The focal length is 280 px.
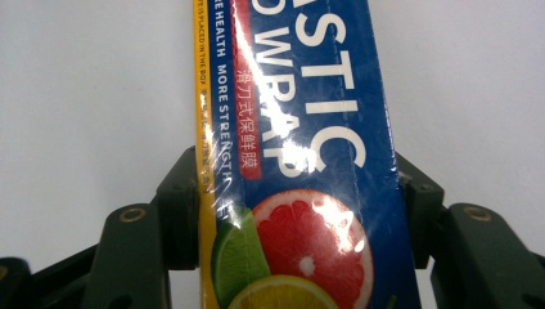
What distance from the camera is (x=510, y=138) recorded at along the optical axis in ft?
0.552

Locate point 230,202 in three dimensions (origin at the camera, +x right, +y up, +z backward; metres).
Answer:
(-0.011, -0.013, -0.075)

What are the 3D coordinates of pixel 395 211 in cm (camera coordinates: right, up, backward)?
(3.3, -1.5, -7.5)

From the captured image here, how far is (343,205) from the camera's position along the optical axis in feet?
0.245

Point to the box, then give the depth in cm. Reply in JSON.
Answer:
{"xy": [302, 155], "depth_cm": 7.8}

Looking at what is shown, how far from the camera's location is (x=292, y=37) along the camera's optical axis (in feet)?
0.283

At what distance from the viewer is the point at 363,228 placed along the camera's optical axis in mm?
73

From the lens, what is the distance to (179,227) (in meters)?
0.072

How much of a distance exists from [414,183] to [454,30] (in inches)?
6.48

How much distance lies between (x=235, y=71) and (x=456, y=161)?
0.490 feet

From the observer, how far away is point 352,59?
0.085 metres

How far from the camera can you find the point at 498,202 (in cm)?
16.1

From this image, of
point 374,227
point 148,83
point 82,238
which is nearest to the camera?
point 374,227

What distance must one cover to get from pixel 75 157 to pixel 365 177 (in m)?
0.173

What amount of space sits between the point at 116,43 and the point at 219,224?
17.4 cm

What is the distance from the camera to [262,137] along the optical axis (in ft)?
0.259

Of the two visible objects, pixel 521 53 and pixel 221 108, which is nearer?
pixel 221 108

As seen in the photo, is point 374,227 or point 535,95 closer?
point 374,227
